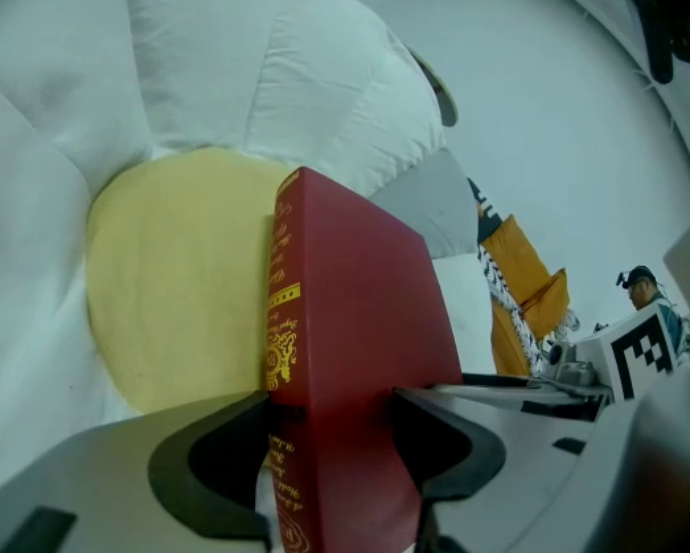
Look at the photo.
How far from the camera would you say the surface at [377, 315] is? Estimated at 0.108 m.
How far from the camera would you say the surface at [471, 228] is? Estimated at 0.424 m.
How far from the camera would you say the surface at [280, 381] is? Estimated at 0.080 m.
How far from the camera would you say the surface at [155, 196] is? Estimated at 0.102 m.
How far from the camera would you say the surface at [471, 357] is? Estimated at 0.258 m.
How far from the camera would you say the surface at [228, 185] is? Estimated at 0.165 m.
